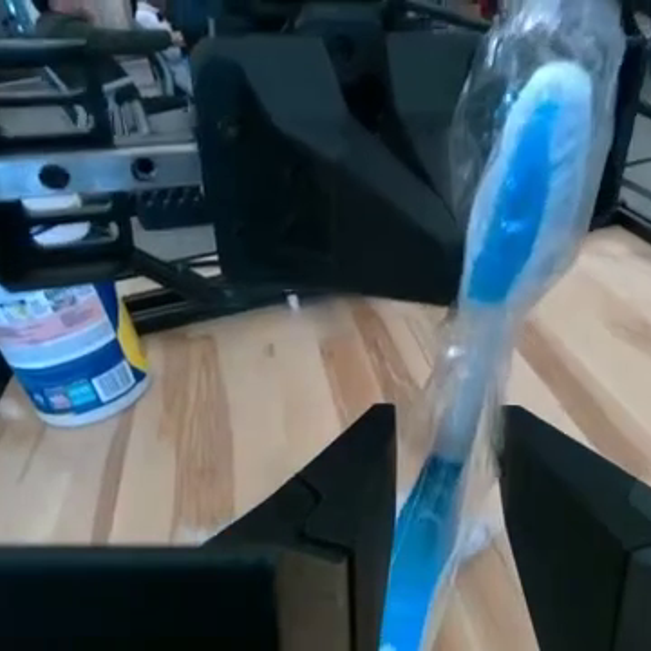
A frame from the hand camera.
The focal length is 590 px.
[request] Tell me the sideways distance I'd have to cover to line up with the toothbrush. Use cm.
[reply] right 0.8 centimetres
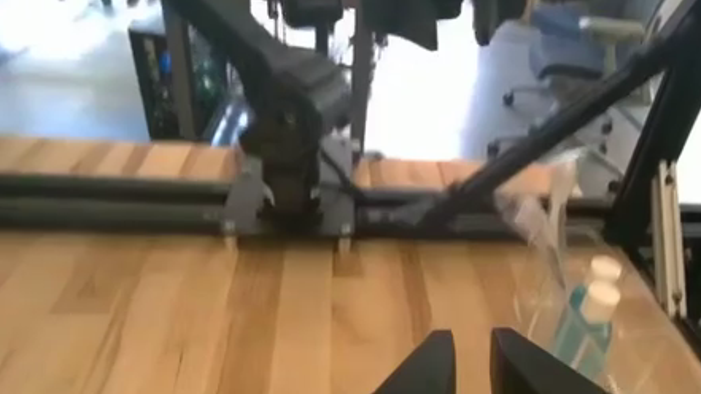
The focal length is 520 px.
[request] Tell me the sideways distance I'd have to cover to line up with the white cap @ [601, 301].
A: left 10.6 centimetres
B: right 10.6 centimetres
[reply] B
